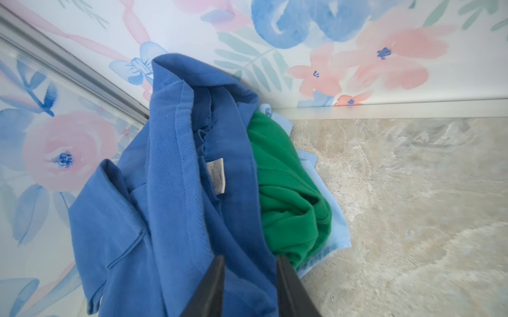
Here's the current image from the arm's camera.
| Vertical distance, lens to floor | 22.9 cm |
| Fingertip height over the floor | 13.1 cm |
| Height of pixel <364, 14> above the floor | 9.7 cm |
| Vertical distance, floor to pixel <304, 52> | 7.1 cm |
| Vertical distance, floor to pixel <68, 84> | 12.1 cm |
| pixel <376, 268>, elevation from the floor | 0.0 cm |
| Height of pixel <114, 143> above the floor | 1.9 cm |
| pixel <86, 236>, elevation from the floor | 8.2 cm |
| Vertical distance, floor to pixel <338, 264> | 0.0 cm |
